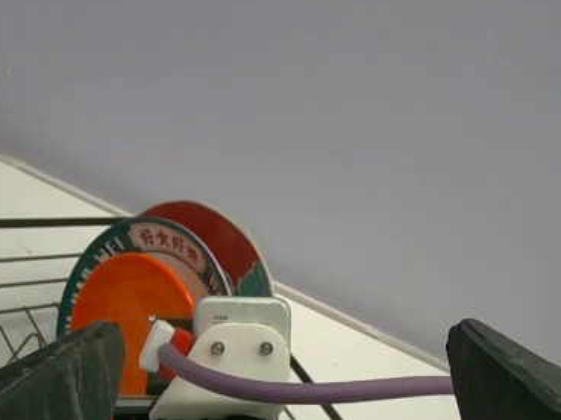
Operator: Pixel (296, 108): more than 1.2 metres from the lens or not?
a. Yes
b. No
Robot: b
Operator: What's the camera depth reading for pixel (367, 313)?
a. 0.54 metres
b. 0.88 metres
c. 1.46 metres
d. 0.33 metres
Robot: b
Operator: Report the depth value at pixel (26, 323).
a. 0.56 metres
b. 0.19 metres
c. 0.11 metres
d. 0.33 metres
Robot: a
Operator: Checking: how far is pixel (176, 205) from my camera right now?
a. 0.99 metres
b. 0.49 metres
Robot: b
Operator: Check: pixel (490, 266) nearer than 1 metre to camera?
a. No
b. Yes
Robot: b
